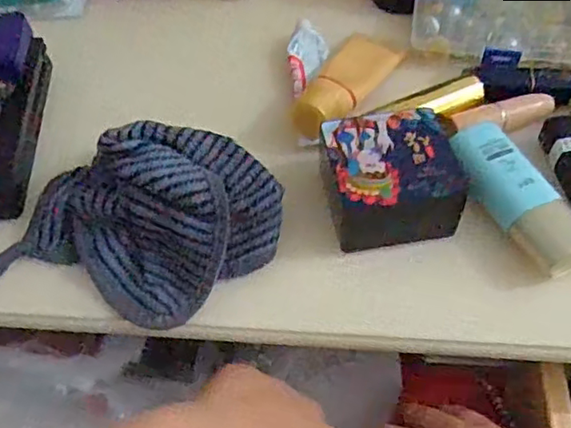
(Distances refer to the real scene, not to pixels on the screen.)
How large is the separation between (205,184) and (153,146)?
3.7cm

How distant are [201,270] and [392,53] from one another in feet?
0.729

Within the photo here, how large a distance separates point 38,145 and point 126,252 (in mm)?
120

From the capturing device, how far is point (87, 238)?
339 millimetres

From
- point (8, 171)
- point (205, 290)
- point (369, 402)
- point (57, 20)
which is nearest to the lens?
point (205, 290)

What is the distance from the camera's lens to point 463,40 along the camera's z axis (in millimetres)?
437

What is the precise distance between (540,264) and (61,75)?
349 mm

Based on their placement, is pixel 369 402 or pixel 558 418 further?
pixel 369 402

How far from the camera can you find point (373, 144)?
13.55 inches

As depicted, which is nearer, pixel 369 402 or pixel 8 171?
pixel 8 171

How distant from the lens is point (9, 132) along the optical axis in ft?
1.263

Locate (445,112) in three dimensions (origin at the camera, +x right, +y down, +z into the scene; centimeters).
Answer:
(10.1, -6.5, 38.6)

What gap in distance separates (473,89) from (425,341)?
0.169 meters

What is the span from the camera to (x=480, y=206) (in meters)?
0.345

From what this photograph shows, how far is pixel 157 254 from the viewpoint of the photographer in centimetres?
32.8

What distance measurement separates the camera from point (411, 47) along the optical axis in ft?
1.452

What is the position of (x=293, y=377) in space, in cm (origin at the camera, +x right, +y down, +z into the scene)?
(0.6, 12.0, 44.7)

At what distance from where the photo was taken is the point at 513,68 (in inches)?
16.62

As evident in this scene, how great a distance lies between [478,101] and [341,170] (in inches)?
4.84

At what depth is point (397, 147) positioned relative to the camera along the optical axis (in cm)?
34.3

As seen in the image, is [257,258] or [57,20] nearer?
[257,258]

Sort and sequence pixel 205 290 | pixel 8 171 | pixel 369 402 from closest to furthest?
pixel 205 290 → pixel 8 171 → pixel 369 402

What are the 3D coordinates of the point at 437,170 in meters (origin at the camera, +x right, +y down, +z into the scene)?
(0.082, -0.024, 0.330)
